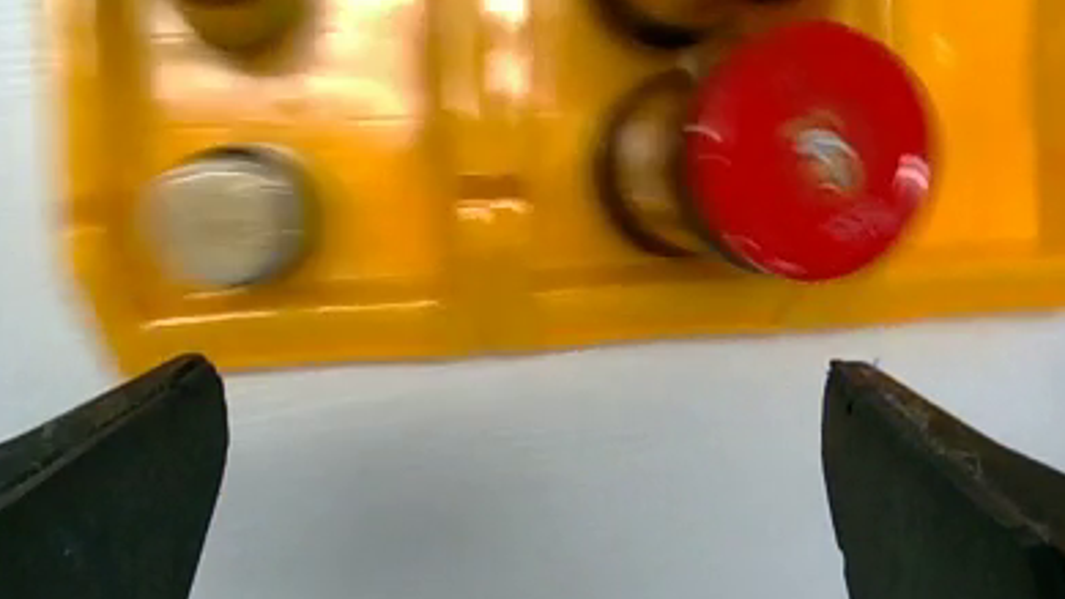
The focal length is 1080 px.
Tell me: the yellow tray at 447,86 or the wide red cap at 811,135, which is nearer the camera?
the wide red cap

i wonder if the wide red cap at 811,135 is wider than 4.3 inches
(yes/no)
No.

